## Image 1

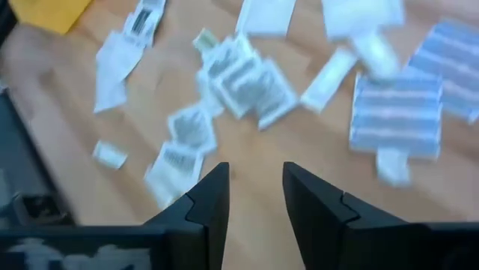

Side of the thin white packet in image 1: right.
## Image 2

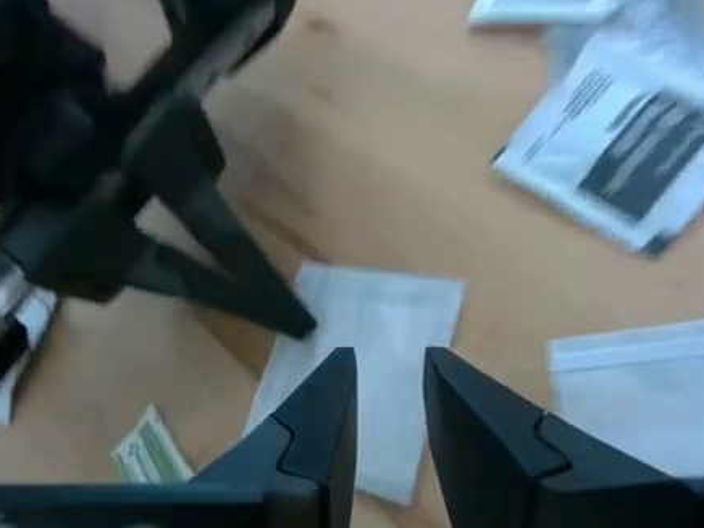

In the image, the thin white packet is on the right.
